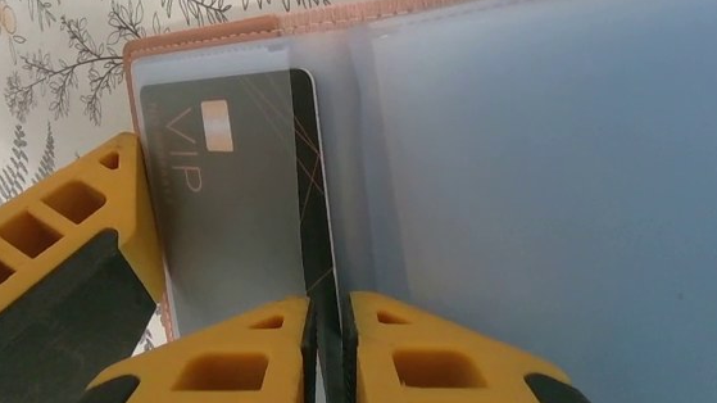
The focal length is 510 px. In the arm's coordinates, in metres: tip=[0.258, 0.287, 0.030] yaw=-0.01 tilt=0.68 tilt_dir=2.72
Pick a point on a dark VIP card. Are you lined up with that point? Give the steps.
Dark VIP card: pixel (230, 202)
Where the gripper would land if it went straight down: (365, 292)
Error right in the image ≈ -0.031 m
Error up in the image ≈ 0.015 m
Image right, in the arm's axes = (cos(yaw), sin(yaw)) = (cos(-0.01), sin(-0.01)) = (1.000, -0.010)
Image up, in the arm's axes = (-sin(yaw), cos(yaw)) = (0.010, 1.000)
Move = error right · image right + error up · image up = -0.031 · (1.000, -0.010) + 0.015 · (0.010, 1.000) = (-0.031, 0.015) m
New position = tip + move = (0.258, 0.287) + (-0.031, 0.015) = (0.227, 0.302) m
Length of the move = √((-0.031)² + 0.015²) = 0.034 m
Lined up (within 0.02 m)? 0.034 ≥ 0.02, so no
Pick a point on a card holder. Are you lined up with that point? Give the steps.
Card holder: pixel (531, 162)
Where the gripper would land if it went straight down: (365, 292)
Error right in the image ≈ 0.030 m
Error up in the image ≈ 0.031 m
Image right, in the arm's axes = (cos(yaw), sin(yaw)) = (cos(-0.01), sin(-0.01)) = (1.000, -0.010)
Image up, in the arm's axes = (-sin(yaw), cos(yaw)) = (0.010, 1.000)
Move = error right · image right + error up · image up = 0.030 · (1.000, -0.010) + 0.031 · (0.010, 1.000) = (0.030, 0.031) m
New position = tip + move = (0.258, 0.287) + (0.030, 0.031) = (0.288, 0.318) m
Length of the move = √(0.030² + 0.031²) = 0.043 m
Lined up (within 0.02 m)? 0.043 ≥ 0.02, so no
